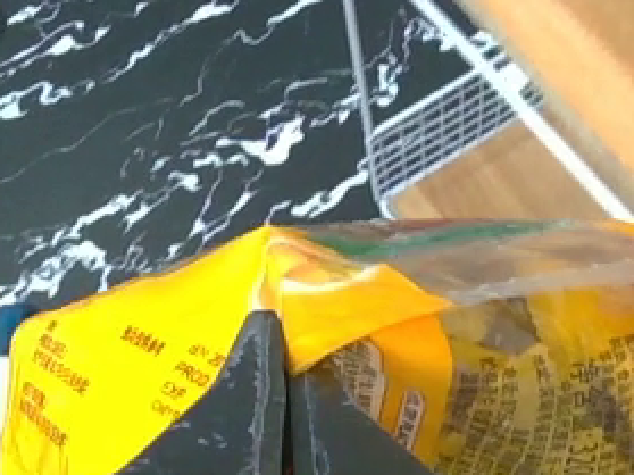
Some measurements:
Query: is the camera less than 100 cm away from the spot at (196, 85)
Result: yes
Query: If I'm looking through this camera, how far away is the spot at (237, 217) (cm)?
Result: around 55.8 cm
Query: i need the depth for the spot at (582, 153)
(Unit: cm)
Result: around 27.1 cm
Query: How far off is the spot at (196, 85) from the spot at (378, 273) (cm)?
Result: around 48.7 cm
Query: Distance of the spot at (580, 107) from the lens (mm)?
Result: around 268 mm
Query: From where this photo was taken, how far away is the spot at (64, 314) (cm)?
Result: around 20.3 cm
